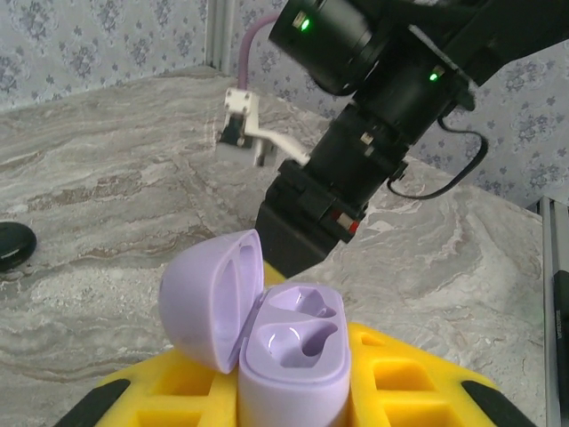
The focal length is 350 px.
- Who's farther from the camera here, pixel column 525, row 111 or pixel column 236, row 255?
- Pixel column 525, row 111
- Which of pixel column 124, row 20 and pixel column 32, row 392 is the camera farther from?
- Pixel column 124, row 20
- Estimate depth: pixel column 548, row 213. (in mm)
- 565 millimeters
- Determine the distance from pixel column 548, row 213 to pixel column 124, row 20. (in mm)
- 785 millimeters
- How much distance separates the camera from pixel column 384, row 362 in mm?
- 68 millimeters
- Roughly how far is pixel column 236, row 255 from pixel column 384, row 362 in the actual scene in mm?
- 38 millimeters
